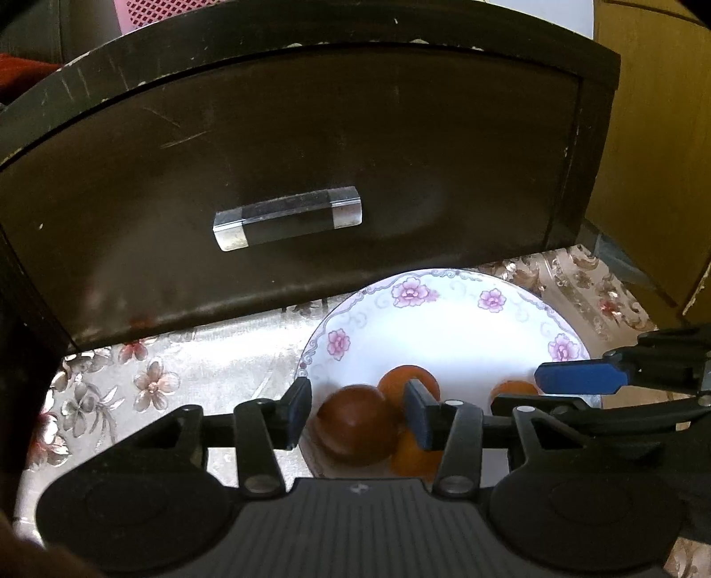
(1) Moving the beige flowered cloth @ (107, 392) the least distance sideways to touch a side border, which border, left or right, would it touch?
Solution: Left
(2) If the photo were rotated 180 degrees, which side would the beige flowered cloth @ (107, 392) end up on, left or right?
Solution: Right
